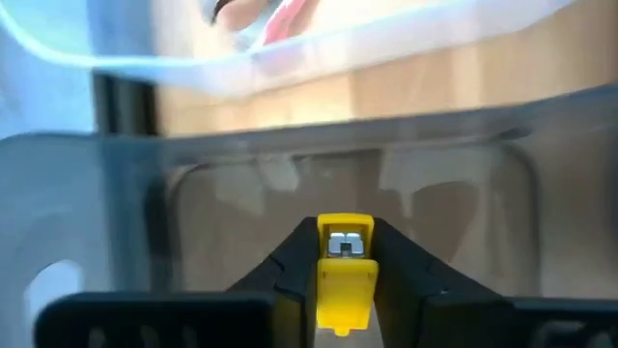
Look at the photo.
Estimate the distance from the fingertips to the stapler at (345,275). Around 3.0 cm, I'd say.
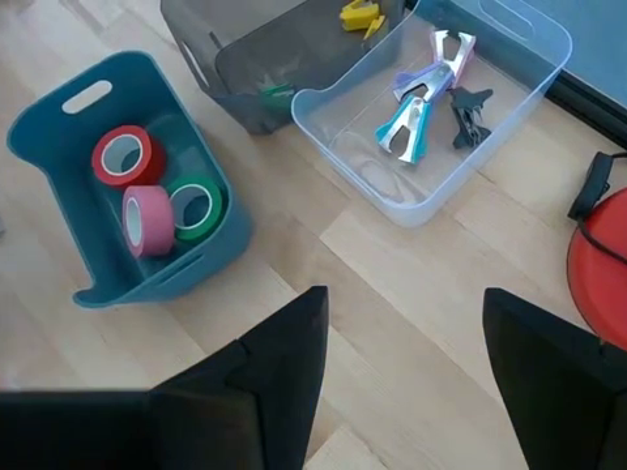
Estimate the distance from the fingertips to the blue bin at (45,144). Around 41.9 cm, I'd say.
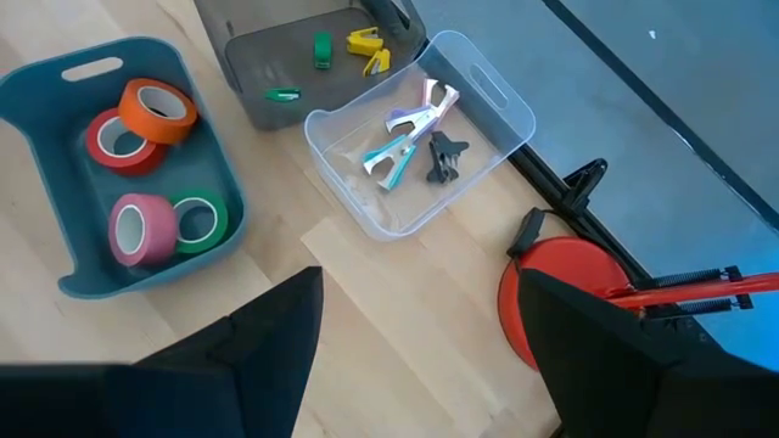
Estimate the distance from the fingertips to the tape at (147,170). Around 37.0 cm, I'd say.
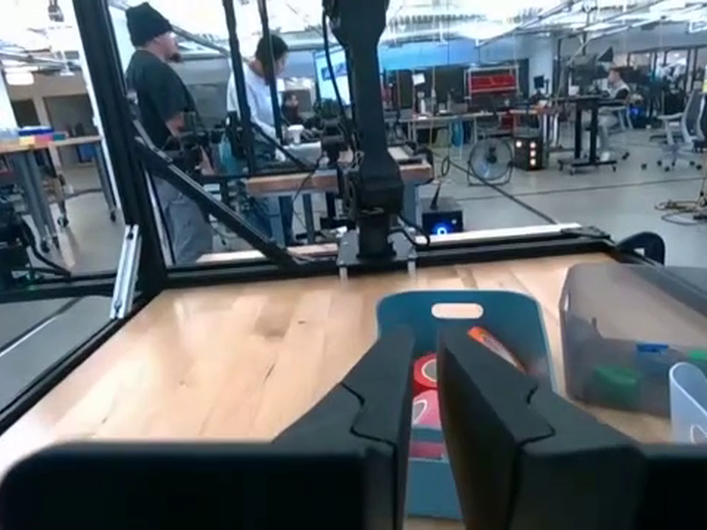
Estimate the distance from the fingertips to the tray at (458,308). Around 35.7 cm, I'd say.
